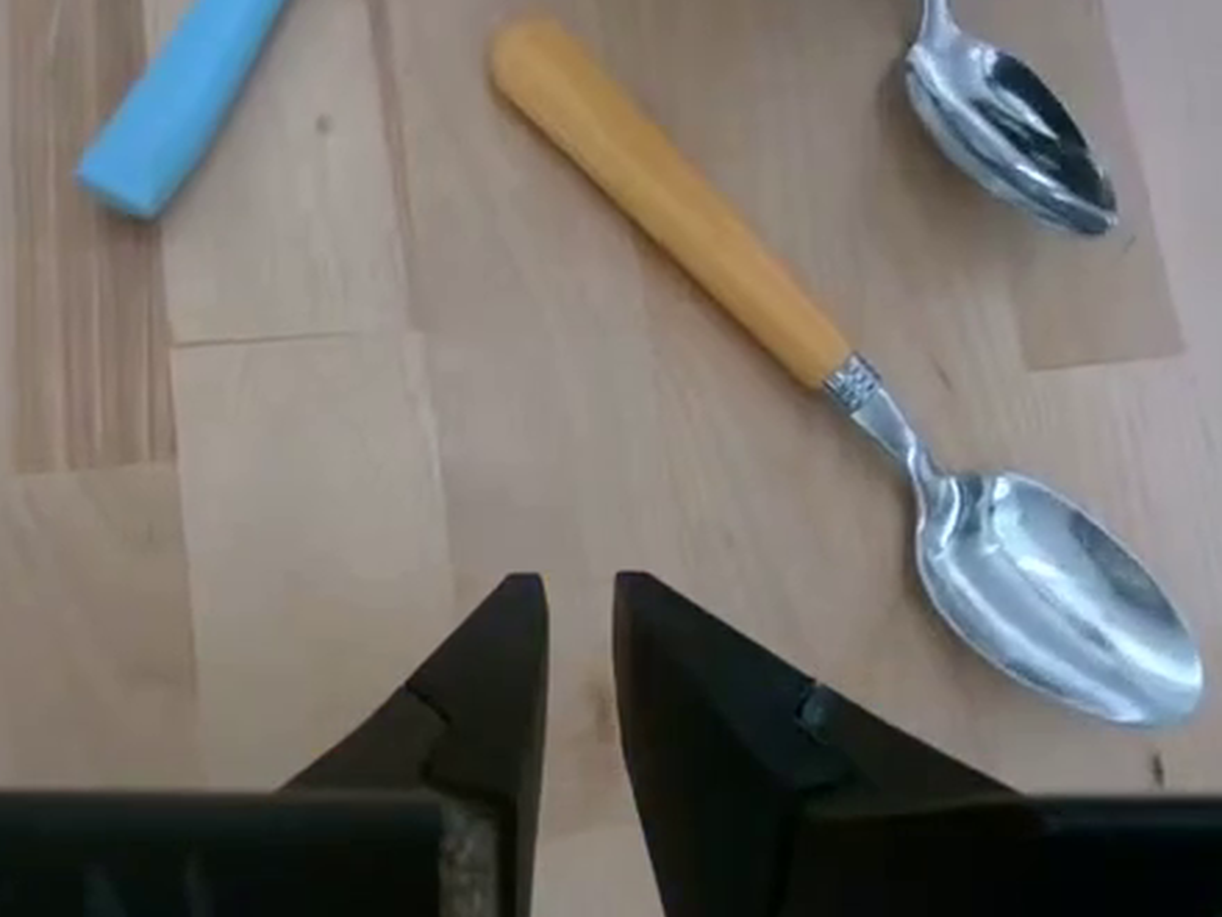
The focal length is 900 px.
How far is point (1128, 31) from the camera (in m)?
0.23
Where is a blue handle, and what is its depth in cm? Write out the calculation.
Position in the image: (154, 143)
Opposite edges: (164, 46), (234, 96)
Apparent size = √((234 - 164)² + (96 - 46)²) = 86 px
Actual size ≈ 1.5 cm
Distance = focal length · actual size / apparent size = 900 · 1.5 / 86 = 15.7 cm
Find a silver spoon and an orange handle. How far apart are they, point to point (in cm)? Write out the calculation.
Silver spoon: pixel (987, 104), depth ≈ 19.2 cm
Orange handle: pixel (567, 95), depth ≈ 17.9 cm
Gap across the image ≈ 9.2 cm
Depth gap = 19.2 - 17.9 = 1.3 cm
Straight-line distance = √(gap across the image² + depth gap²) = √(9.2² + 1.3²) = 9.3 cm
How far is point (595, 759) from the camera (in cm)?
16.7
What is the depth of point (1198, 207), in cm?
22.6
